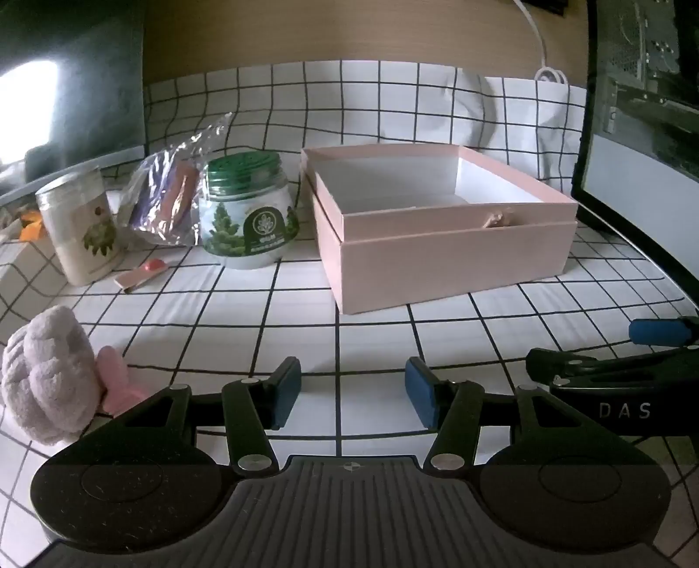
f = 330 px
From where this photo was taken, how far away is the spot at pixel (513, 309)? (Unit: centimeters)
~21.5 cm
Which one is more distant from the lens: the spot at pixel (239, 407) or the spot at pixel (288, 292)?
the spot at pixel (288, 292)
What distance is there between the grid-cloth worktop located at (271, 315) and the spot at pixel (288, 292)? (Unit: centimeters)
~2.7 cm
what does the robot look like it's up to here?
it seems to be getting ready to pick up or sort things on the table, with its gripper open and empty.
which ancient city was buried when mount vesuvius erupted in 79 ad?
pompeii
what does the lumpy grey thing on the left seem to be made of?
soft, fuzzy fabric
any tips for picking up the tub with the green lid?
grip it around the sides, not the lid
